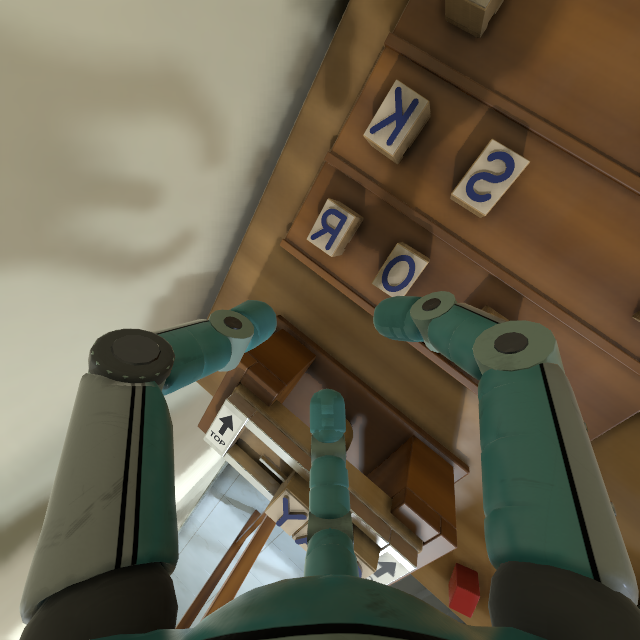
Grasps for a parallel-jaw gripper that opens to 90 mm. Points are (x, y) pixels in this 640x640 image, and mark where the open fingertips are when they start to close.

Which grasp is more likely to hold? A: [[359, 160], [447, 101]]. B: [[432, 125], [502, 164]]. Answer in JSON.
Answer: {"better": "A", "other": "finger_hits_object"}

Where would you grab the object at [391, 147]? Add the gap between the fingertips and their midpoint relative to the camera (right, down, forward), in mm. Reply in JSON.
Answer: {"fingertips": [[369, 108], [429, 149]], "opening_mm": 45, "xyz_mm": [47, -114, 173]}

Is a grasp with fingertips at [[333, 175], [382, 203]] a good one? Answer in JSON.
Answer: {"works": false, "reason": "slips"}

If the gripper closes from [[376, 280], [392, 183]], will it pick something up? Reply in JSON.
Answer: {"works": false, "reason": "misses"}

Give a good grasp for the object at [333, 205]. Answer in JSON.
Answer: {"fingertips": [[313, 211], [364, 246]]}

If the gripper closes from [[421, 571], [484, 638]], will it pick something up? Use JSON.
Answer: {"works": false, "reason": "slips"}

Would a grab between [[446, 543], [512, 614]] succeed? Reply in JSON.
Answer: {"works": false, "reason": "slips"}

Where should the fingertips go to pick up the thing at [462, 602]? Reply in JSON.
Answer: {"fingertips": [[438, 571], [488, 594]]}

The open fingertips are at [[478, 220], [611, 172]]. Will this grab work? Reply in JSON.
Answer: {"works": false, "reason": "finger_hits_object"}

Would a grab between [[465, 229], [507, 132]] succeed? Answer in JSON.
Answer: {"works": true}

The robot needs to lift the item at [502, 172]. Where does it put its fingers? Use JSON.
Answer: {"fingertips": [[451, 162], [518, 205]]}

